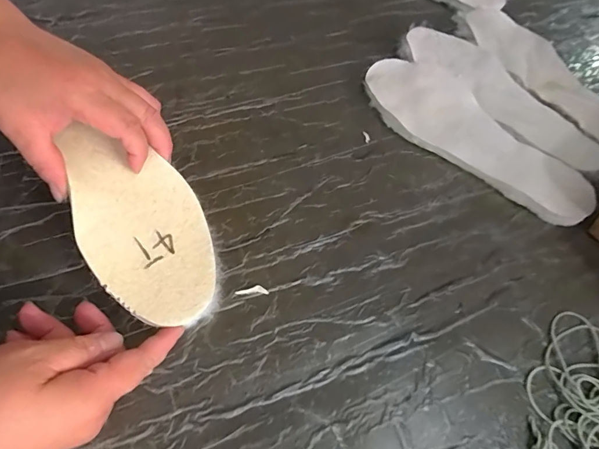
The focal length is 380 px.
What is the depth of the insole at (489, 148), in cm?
40.8
